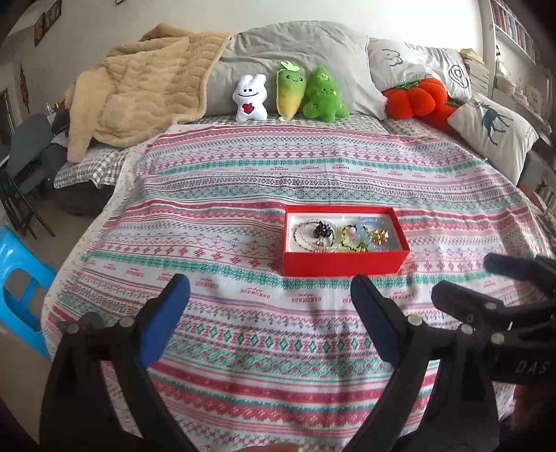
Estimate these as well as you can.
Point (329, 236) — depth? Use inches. Depth: 11.6 in.
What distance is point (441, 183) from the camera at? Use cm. 39.8 cm, roughly.
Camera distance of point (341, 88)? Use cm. Maybe 64.4 cm.
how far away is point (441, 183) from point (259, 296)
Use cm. It comes to 49.9 cm.
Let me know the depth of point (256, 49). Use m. Roughly 0.680 m from the viewpoint.
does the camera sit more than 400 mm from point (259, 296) No
